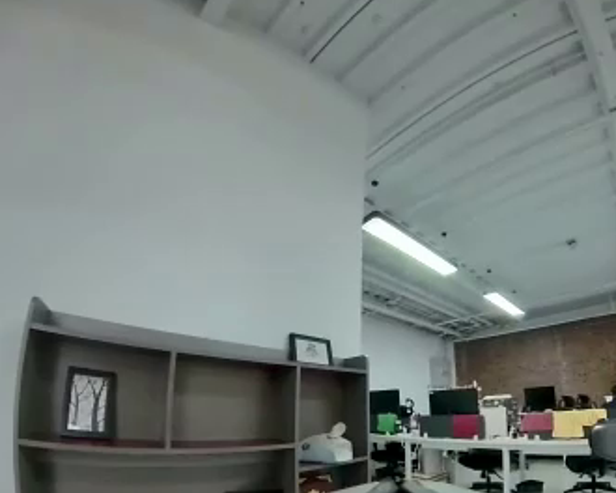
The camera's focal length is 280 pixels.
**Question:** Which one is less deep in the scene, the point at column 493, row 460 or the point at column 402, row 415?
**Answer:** The point at column 493, row 460.

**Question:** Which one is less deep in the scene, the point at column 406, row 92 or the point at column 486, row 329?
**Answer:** The point at column 406, row 92.

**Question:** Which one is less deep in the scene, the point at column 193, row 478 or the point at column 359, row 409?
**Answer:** The point at column 193, row 478.

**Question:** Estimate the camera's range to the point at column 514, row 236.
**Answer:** Approximately 2.57 meters.

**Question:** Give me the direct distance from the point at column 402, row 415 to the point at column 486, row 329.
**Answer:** Approximately 2.62 meters.

